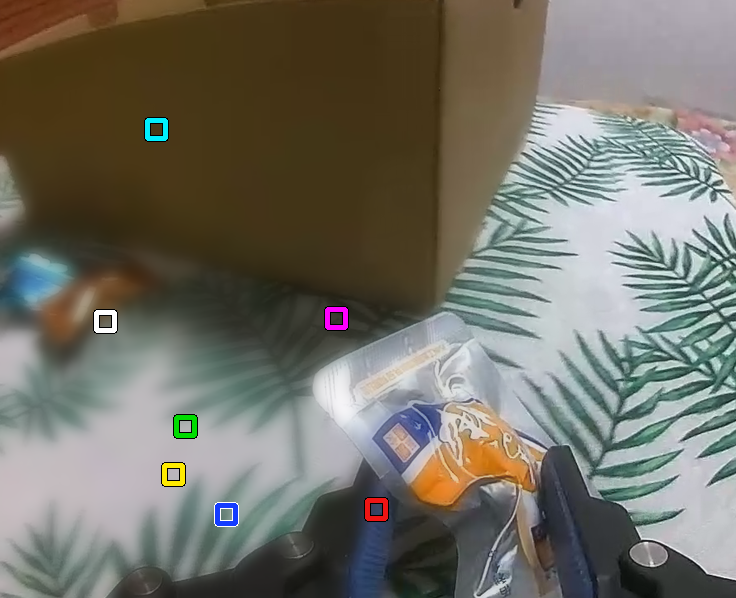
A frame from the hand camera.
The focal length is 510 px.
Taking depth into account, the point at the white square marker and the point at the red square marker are 18.4cm apart.
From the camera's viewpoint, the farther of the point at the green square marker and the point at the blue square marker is the point at the green square marker.
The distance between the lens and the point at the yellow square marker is 15.8cm.
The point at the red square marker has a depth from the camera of 9.1cm.
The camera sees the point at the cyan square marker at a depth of 19.6cm.
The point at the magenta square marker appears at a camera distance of 20.8cm.
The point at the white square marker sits 22.1cm from the camera.
